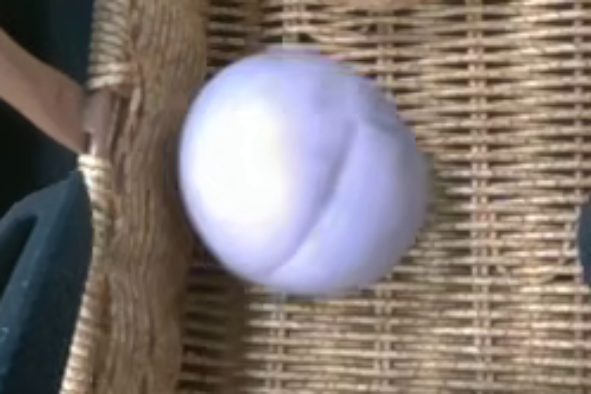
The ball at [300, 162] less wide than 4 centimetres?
nope
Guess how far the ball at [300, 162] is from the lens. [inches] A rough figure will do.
7 inches
